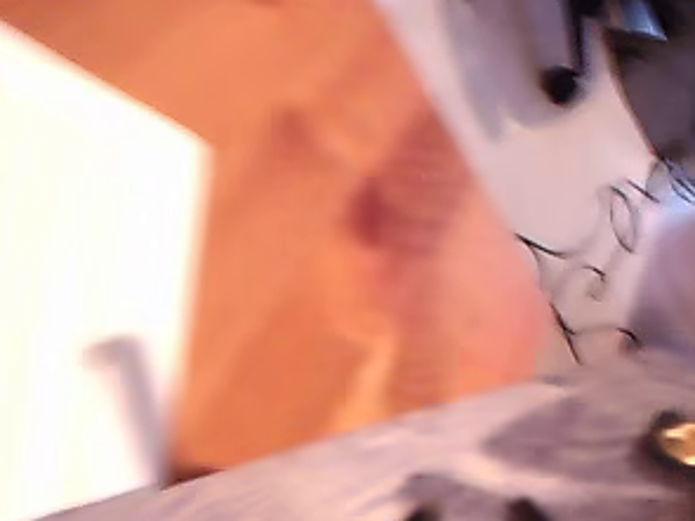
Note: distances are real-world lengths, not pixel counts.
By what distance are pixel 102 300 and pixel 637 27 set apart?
282.1 centimetres

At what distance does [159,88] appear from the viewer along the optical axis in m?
0.353

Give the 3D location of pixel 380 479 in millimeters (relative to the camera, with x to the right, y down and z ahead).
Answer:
(7, 46, 222)

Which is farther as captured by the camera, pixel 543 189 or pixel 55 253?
pixel 543 189

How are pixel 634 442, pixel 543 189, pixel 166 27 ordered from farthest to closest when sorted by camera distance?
1. pixel 543 189
2. pixel 166 27
3. pixel 634 442

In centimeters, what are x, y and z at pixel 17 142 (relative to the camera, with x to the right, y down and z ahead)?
(-9.0, -3.2, 30.4)

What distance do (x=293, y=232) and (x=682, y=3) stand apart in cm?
273.0

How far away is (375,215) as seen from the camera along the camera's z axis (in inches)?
16.98

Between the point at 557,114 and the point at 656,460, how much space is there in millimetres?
2368

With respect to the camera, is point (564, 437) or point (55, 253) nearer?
point (564, 437)

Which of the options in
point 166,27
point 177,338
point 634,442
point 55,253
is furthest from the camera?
point 166,27

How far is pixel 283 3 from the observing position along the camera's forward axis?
0.417 metres

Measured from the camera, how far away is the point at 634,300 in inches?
102.10

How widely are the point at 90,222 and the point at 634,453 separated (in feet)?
0.582

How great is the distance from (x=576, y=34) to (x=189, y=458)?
240.8cm

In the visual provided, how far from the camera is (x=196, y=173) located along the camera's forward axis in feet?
1.168

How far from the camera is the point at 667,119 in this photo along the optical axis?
9.629ft

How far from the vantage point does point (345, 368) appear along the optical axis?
391mm

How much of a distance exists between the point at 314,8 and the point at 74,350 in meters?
0.192

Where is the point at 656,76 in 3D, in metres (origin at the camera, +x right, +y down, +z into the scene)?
(0.838, -0.500, 2.858)

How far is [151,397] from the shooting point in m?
0.317

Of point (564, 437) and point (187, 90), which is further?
point (187, 90)

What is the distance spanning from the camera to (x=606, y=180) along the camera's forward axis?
2.646 m
